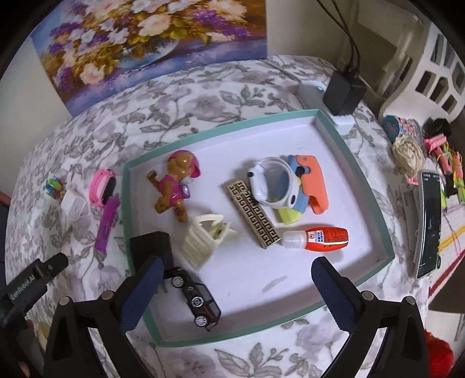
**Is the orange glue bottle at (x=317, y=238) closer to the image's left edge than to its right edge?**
no

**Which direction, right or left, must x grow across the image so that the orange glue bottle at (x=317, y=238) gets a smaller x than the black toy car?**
left

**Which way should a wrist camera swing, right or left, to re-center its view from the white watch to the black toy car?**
left

